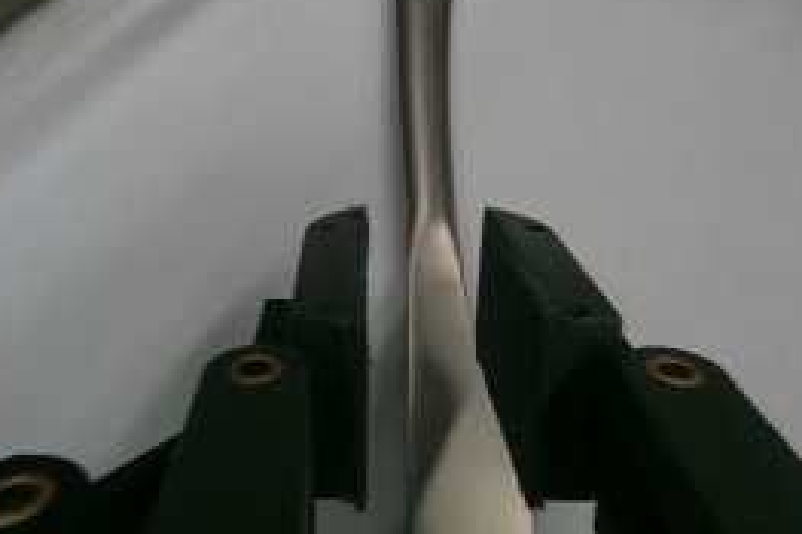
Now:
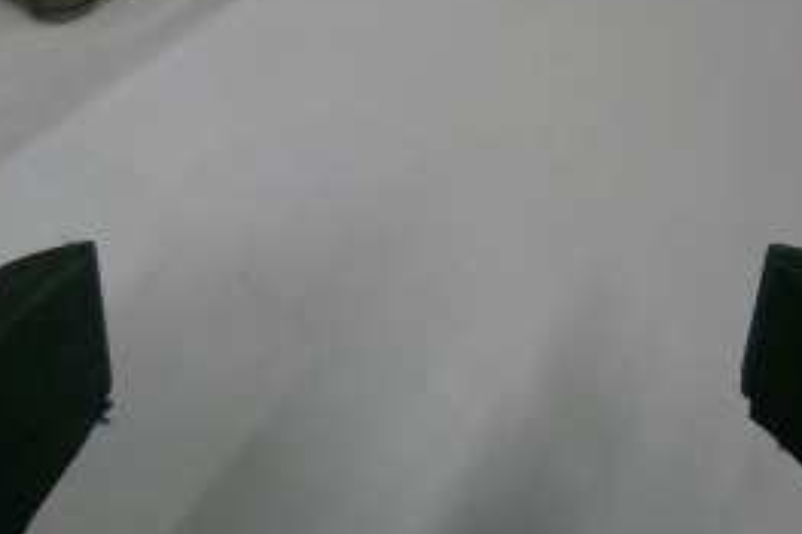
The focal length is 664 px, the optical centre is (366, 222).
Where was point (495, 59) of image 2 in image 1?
[502, 136]
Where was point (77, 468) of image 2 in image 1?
out of view
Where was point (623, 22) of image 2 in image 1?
[679, 67]
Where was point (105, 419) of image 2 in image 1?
out of view
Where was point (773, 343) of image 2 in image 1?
on the gripper
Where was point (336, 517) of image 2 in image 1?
out of view
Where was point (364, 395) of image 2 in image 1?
out of view
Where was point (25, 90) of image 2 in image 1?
out of view
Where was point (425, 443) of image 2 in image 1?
out of view
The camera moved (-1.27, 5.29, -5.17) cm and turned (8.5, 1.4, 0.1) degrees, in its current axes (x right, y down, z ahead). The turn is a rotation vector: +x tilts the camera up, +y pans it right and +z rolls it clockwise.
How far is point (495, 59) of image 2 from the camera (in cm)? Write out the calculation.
In image 1: (502, 136)
Lens distortion: small
Corrected for the turn = (502, 136) rotated by (-8.5, -1.4, -0.1) degrees = (484, 235)
Shift in y = 235 - 59 = 176 px
Pixels from centre = 235 - 222 = 13 px
Depth = (focal length · move down - pixels from centre · move ahead) / shift = (664 · 5.29 - 13 · (-5.17)) / 176 = (3512.56 - (-67.21)) / 176 = 3579.77 / 176 = 20.3 cm
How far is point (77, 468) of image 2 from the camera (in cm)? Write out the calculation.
In image 1: out of view, so can't triangulate
Estimated depth ≈ 12.0 cm
